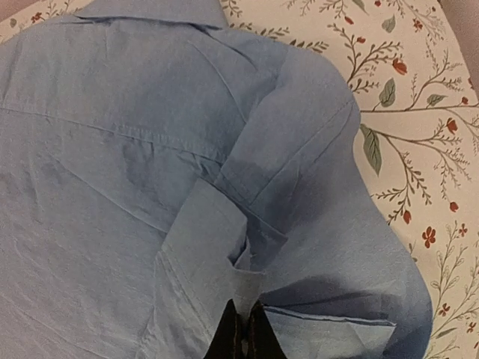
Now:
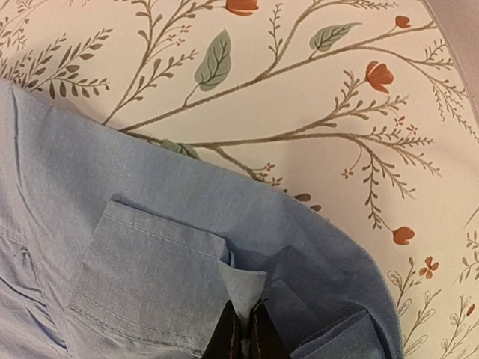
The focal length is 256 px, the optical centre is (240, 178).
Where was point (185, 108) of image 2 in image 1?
[374, 111]
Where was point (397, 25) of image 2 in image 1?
[462, 101]
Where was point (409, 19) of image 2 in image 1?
[467, 100]
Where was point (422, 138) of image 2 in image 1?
[465, 161]
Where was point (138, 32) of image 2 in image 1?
[347, 56]
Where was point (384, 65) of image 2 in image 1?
[454, 121]
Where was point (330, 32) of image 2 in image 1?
[435, 97]
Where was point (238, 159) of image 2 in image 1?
[395, 146]
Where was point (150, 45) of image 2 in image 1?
[355, 68]
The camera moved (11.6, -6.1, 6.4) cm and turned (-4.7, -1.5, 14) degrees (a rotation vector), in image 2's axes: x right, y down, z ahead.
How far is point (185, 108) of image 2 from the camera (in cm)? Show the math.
Match in image 1: (374, 111)
Lens distortion: too large to triangulate
Estimated depth ≈ 10.5 cm
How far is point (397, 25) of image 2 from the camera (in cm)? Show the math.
Match in image 1: (462, 101)
Lens distortion: too large to triangulate
Estimated depth ≈ 9.9 cm
